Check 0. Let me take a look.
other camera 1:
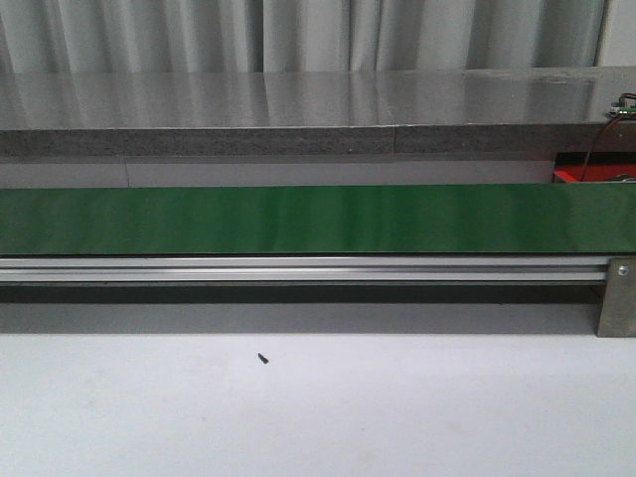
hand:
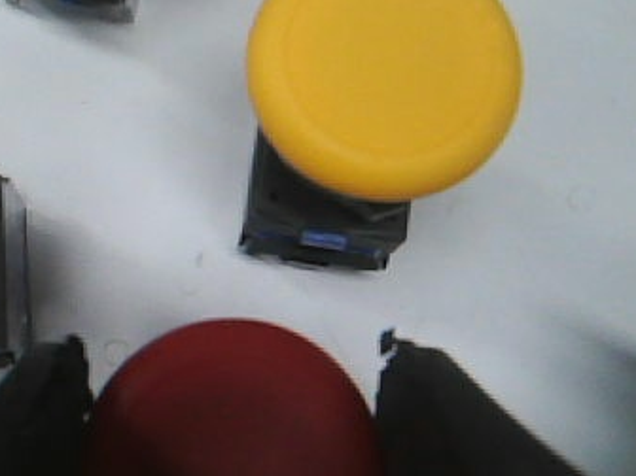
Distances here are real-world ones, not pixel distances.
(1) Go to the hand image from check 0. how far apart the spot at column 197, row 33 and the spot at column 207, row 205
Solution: 0.040 m
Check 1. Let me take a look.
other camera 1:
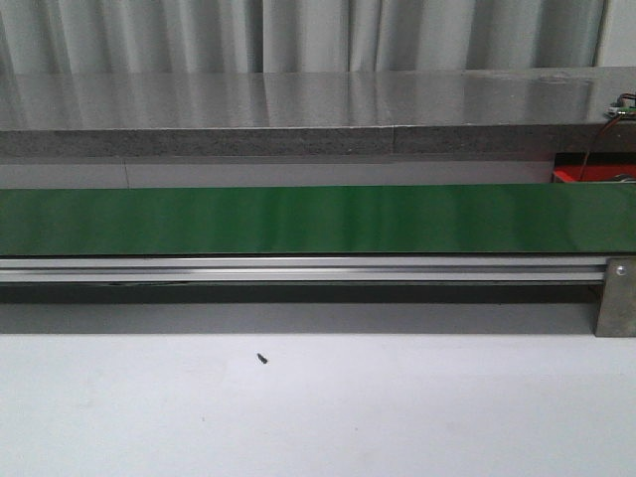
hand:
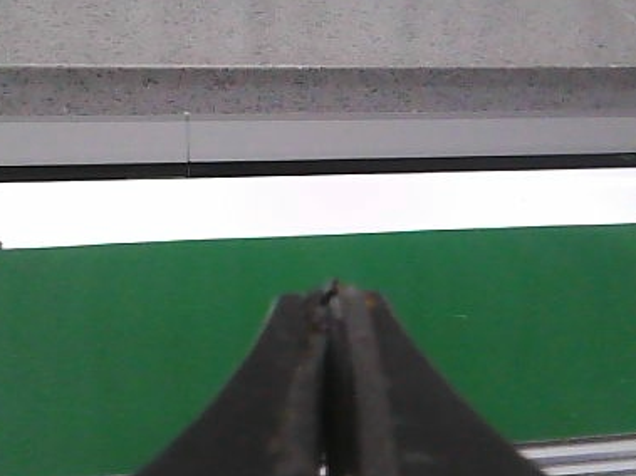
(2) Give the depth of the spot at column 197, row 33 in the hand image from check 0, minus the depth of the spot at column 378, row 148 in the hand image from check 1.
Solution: -0.437 m
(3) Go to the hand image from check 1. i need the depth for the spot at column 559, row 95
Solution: 0.618 m
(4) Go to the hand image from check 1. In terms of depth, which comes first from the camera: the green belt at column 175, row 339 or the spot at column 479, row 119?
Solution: the green belt at column 175, row 339
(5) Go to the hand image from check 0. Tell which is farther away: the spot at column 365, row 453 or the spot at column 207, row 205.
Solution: the spot at column 207, row 205
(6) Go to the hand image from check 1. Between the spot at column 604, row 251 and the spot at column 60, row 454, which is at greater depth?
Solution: the spot at column 604, row 251
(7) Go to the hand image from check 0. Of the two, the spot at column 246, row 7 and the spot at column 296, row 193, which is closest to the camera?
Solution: the spot at column 296, row 193
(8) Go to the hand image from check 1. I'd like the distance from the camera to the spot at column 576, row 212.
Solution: 0.620 m
